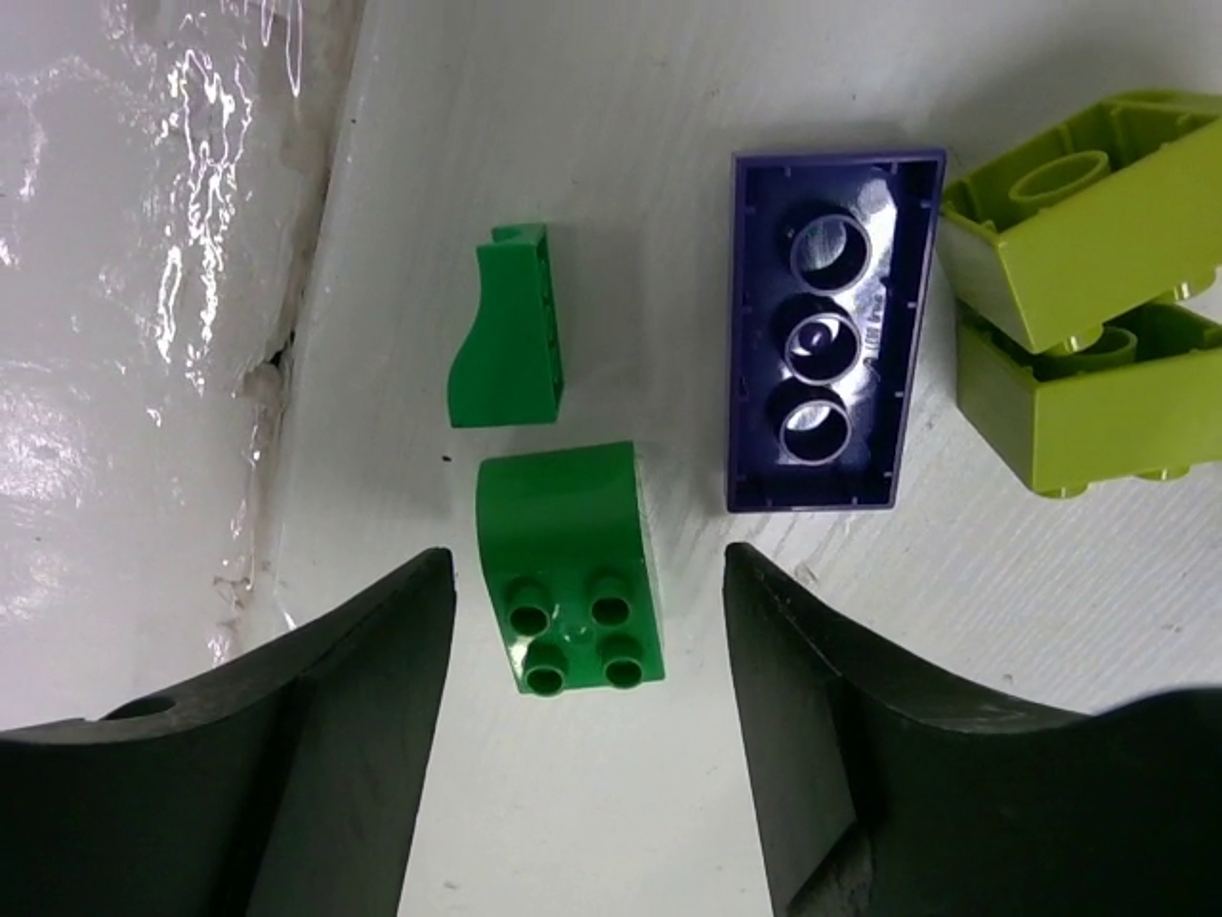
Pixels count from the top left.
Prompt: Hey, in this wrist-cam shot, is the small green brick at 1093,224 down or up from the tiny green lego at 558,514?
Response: up

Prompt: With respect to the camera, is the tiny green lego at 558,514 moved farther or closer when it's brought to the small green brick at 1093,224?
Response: closer

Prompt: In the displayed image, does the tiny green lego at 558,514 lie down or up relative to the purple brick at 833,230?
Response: down

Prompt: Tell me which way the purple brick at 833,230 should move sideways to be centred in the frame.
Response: left

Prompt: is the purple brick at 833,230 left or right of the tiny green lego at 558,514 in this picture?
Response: right

